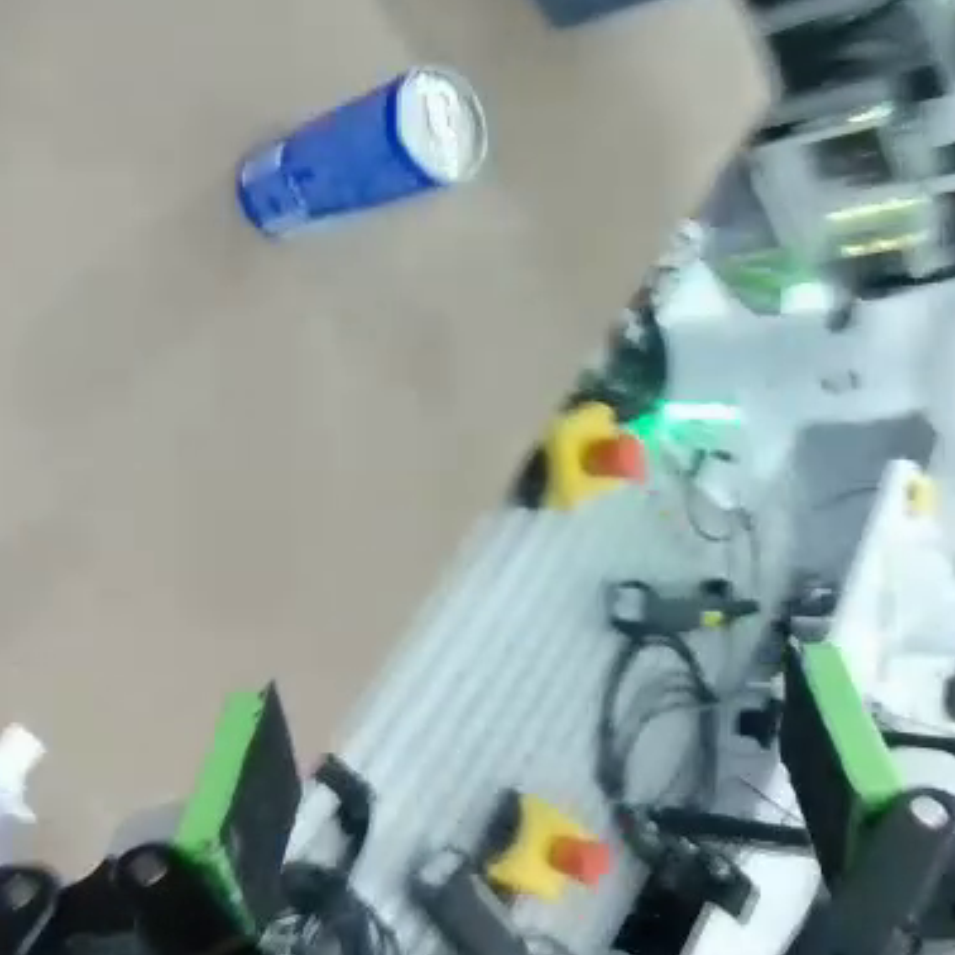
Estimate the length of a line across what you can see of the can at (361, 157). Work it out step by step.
Actual size ≈ 4.8 cm
Endpoints: (346, 104), (376, 206)
Size in the image = √((376 - 346)² + (206 - 104)²) = 106 px
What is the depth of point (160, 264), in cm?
41.7
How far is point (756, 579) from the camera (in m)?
1.057
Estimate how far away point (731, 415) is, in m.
0.863
